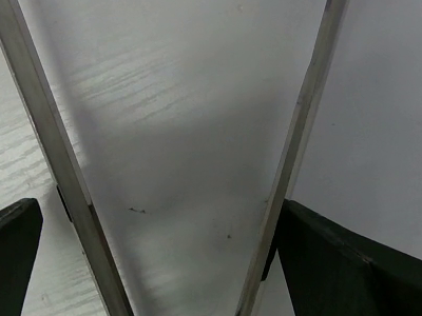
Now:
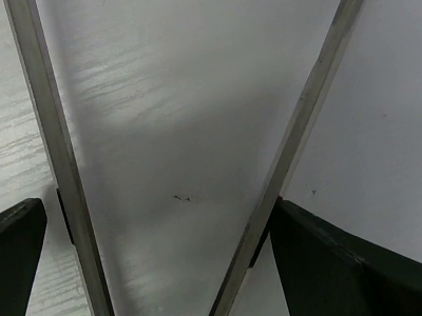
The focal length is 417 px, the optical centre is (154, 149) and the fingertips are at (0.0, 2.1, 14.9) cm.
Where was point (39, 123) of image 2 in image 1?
[33, 126]
